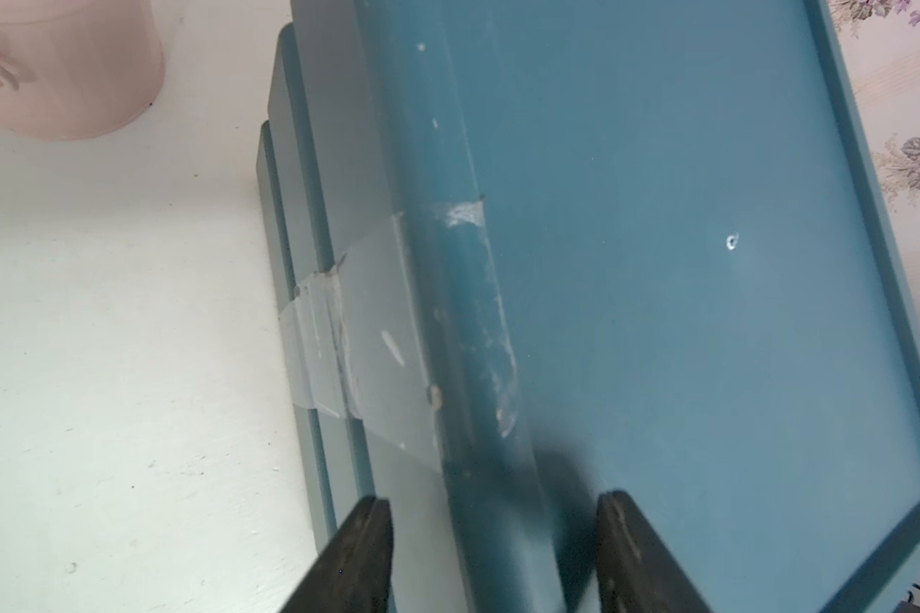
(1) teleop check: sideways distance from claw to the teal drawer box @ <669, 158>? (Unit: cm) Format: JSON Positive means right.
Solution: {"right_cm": 5.0}
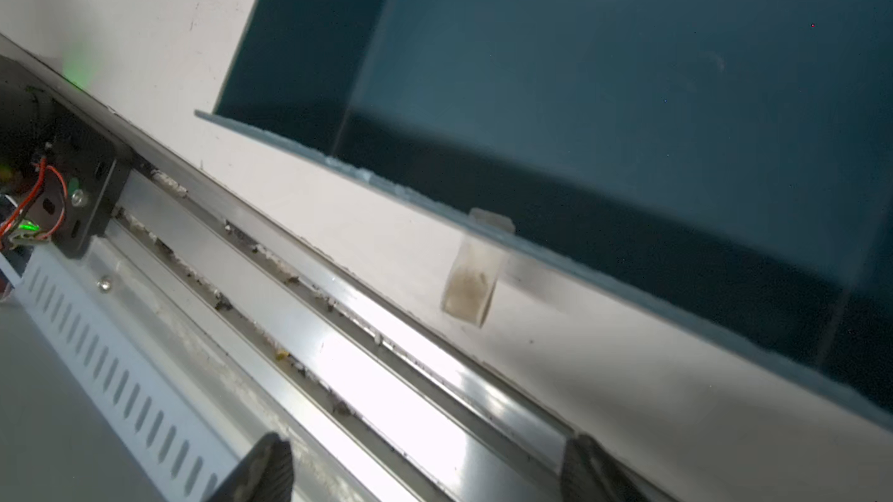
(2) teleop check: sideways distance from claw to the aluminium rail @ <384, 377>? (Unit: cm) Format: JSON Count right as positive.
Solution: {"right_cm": -1.3}
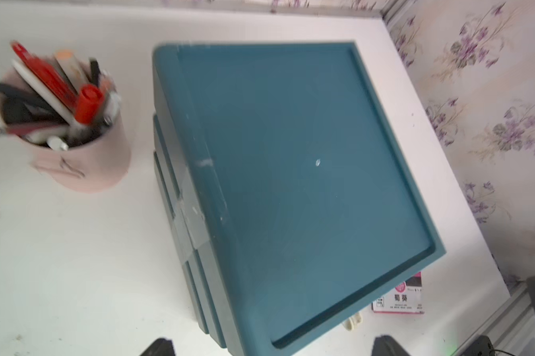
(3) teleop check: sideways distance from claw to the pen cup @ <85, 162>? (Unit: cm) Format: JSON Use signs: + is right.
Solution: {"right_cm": -18.9}
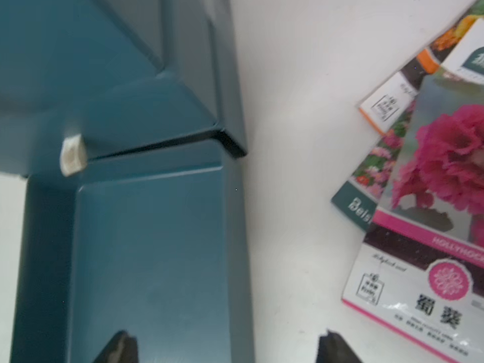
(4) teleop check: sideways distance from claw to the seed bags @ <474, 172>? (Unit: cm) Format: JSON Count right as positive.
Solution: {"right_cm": 17.6}
